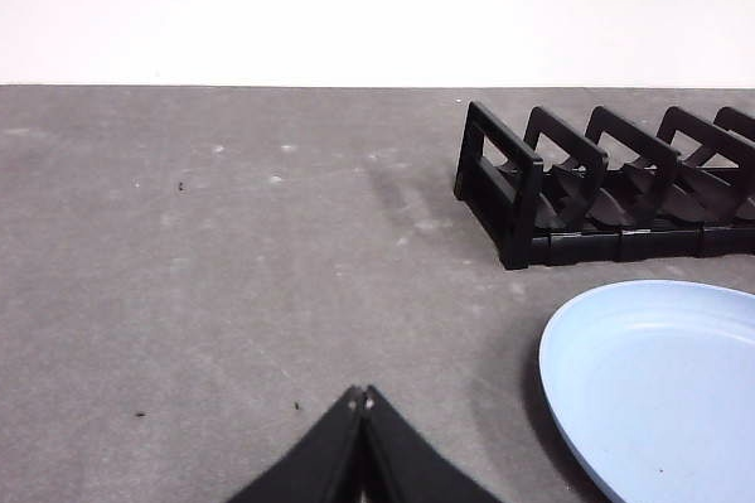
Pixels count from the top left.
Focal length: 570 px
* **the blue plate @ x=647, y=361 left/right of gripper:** right
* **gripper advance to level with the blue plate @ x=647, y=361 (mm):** 165
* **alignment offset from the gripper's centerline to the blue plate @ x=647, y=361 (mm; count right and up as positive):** (156, -75)
